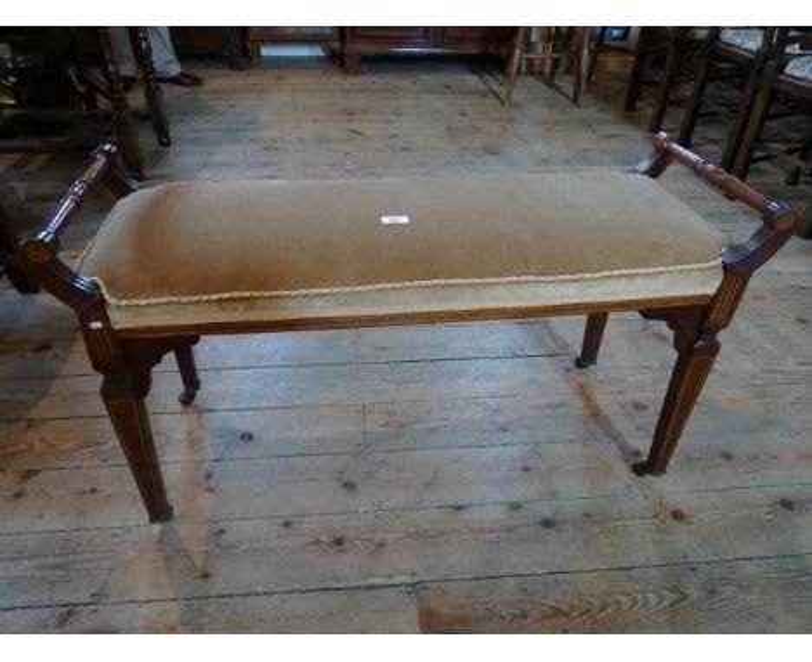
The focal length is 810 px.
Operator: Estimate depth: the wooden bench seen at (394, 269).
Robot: About 106.5 centimeters from the camera.
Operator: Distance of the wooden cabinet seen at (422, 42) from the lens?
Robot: The camera is 365.6 centimeters from the wooden cabinet seen at (422, 42).
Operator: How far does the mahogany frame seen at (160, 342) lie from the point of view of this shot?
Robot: 108.9 centimeters or so.
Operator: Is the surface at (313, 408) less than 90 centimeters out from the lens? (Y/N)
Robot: N.
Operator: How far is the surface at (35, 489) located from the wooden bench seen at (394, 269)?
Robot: Just about 76.4 centimeters.
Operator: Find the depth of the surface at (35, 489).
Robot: 136.3 centimeters.
